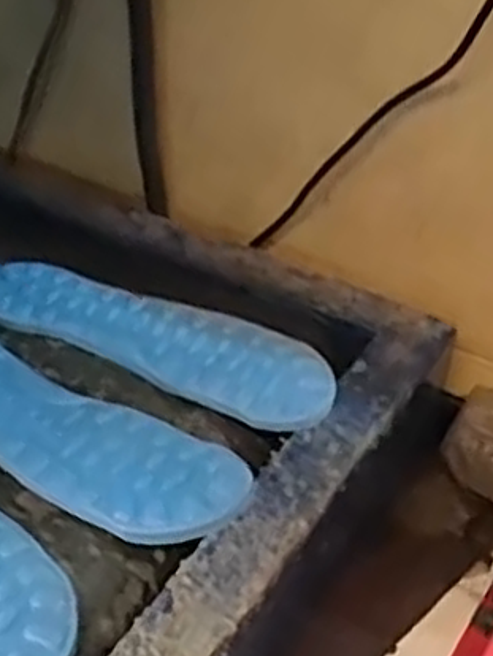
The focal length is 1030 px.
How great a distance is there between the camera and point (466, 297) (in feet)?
2.39

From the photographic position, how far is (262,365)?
0.64m

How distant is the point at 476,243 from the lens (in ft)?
2.33

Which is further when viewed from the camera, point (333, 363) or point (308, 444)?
point (333, 363)

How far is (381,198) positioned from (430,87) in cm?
8.2

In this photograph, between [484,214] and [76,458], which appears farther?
[484,214]

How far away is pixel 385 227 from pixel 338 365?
0.369 ft

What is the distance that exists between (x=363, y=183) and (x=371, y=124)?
41 mm

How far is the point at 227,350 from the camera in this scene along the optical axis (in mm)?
660

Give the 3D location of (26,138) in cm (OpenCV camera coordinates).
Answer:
(-17.9, -15.1, 84.6)

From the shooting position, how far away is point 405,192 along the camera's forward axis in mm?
711

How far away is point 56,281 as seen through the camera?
71.1 centimetres

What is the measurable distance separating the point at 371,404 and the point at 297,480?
0.08 metres

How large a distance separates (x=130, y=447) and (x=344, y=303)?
8.21 inches

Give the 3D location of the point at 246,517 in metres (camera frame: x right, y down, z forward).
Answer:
(0.000, 0.102, 0.549)

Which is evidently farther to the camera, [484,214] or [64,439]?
[484,214]

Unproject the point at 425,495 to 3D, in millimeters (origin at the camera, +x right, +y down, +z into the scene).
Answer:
(128, 121, 742)

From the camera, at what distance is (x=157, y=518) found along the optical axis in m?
0.54

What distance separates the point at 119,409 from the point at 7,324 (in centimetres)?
12.7

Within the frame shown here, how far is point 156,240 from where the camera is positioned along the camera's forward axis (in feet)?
2.57

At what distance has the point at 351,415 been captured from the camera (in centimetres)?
62.5
